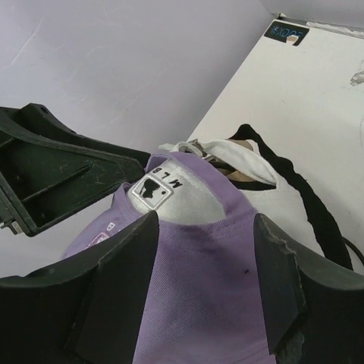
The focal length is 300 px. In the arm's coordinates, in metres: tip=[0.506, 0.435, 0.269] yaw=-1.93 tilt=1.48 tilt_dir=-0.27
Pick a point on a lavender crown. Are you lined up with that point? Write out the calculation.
Lavender crown: at (202, 303)
Where the gripper would land if it went straight down: (230, 231)
Offset right in the picture ≈ -0.018 m
Offset up in the picture ≈ -0.035 m
Picture right, in the arm's axes = (cos(yaw), sin(yaw)) = (cos(-1.93), sin(-1.93)) = (-0.352, -0.936)
Picture up, in the arm's axes = (-sin(yaw), cos(yaw)) = (0.936, -0.352)
Move = offset right · picture right + offset up · picture up = -0.018 · (-0.352, -0.936) + (-0.035) · (0.936, -0.352) = (-0.026, 0.029) m
New position = tip + move = (0.506, 0.435) + (-0.026, 0.029) = (0.480, 0.464) m
Length of the move = √((-0.026)² + 0.029²) = 0.039 m
Lined up (within 0.02 m)? 0.039 ≥ 0.02, so no
